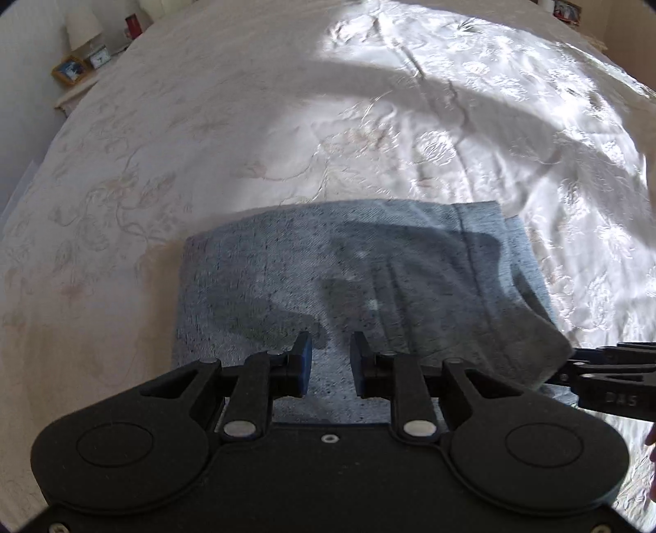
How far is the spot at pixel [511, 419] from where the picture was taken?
56 millimetres
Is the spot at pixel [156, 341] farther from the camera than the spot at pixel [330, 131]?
nope
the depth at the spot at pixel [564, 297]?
238 millimetres
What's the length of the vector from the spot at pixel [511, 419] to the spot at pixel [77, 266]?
431 millimetres
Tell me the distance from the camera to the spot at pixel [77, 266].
282 millimetres
